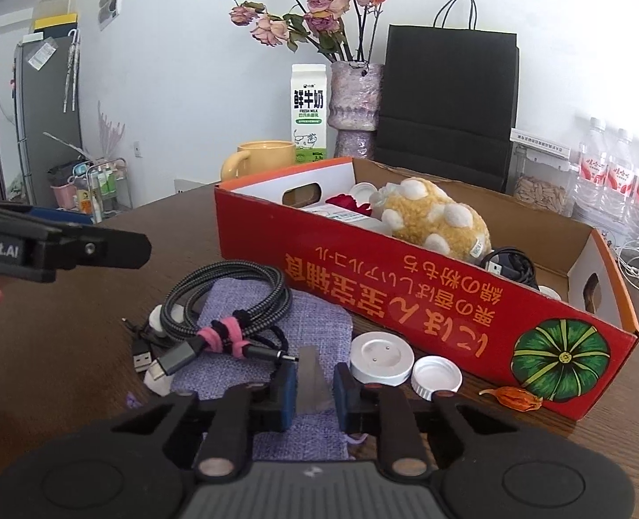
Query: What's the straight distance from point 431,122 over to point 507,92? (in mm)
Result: Roughly 155 millimetres in a straight line.
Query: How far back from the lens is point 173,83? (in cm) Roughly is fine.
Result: Roughly 110 centimetres.
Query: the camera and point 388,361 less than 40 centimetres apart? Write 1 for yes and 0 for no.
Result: 1
